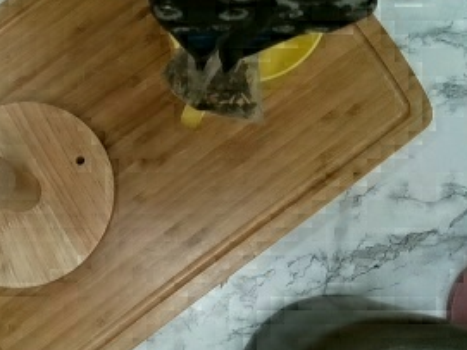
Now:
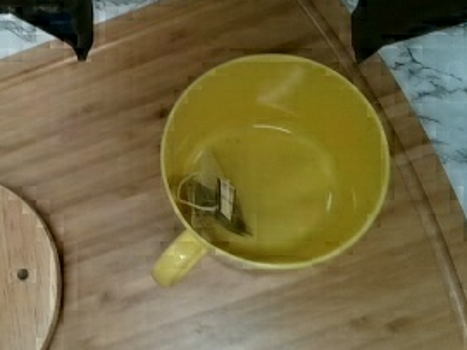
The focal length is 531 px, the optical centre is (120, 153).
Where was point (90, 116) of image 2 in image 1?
[84, 33]
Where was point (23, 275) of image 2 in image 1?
[80, 160]
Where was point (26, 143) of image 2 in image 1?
[40, 69]
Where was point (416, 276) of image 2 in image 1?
[357, 73]
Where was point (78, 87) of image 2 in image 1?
[66, 13]
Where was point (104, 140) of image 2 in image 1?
[102, 48]
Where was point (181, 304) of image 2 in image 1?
[201, 146]
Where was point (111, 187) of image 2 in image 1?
[120, 81]
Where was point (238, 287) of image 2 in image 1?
[238, 121]
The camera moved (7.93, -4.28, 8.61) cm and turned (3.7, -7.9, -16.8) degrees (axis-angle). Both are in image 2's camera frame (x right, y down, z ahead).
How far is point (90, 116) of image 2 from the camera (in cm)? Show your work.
In image 1: (84, 33)
Lens distortion: small
Without the rotation = (84, 33) rotated by (-3.7, 7.9, 16.8) degrees = (187, 73)
Shift in x = 187 - 90 = 97 px
Pixels from centre = 187 - 120 = 67 px
Depth = (focal length · move right - pixels from centre · move ahead) / shift = (531 · 7.93 - 67 · 8.61) / 97 = (4210.83 - 576.87) / 97 = 3633.96 / 97 = 37.5 cm
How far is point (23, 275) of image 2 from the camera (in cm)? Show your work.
In image 1: (80, 160)
Lens distortion: small
Without the rotation = (80, 160) rotated by (-3.7, 7.9, 16.8) degrees = (147, 193)
Shift in x = 147 - 23 = 124 px
Pixels from centre = 147 - 120 = 27 px
Depth = (focal length · move right - pixels from centre · move ahead) / shift = (531 · 7.93 - 27 · 8.61) / 124 = (4210.83 - 232.47) / 124 = 3978.36 / 124 = 32.1 cm
